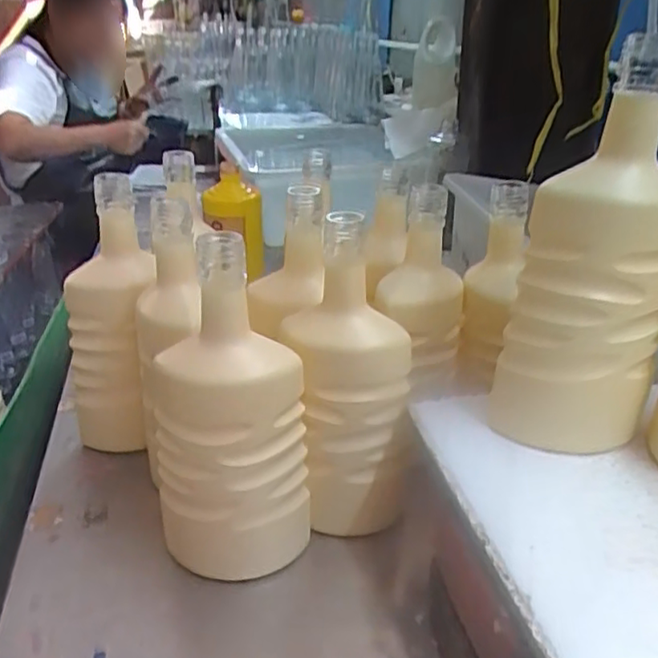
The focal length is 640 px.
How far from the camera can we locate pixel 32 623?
17.24 inches

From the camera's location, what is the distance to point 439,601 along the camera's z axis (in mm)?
437

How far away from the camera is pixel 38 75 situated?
125.7 centimetres

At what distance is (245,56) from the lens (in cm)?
135.5

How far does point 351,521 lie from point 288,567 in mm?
62

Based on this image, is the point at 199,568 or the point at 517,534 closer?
the point at 517,534

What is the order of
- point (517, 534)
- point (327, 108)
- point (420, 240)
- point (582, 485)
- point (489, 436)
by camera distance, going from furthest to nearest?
1. point (327, 108)
2. point (420, 240)
3. point (489, 436)
4. point (582, 485)
5. point (517, 534)

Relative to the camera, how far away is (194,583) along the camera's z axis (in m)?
0.474

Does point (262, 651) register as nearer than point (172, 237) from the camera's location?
Yes

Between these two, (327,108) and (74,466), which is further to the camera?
(327,108)

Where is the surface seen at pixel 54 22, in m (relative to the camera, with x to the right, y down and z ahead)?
(-0.562, -0.630, 1.310)

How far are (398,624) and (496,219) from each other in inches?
13.12

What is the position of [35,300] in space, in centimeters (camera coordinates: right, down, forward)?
(-66.3, -6.4, 144.2)

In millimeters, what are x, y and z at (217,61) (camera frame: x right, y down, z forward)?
(-268, -645, 1539)

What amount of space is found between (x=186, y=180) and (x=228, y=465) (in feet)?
1.014

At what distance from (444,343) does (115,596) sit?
0.329m

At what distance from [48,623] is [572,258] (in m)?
0.419

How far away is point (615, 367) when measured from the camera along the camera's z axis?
403 millimetres

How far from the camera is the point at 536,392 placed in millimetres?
429

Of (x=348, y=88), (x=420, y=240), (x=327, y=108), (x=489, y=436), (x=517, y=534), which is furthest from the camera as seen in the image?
(x=327, y=108)

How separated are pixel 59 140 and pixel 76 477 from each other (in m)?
0.953

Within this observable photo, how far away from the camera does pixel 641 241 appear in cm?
36.2

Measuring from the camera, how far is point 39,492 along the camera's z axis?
54.9 centimetres
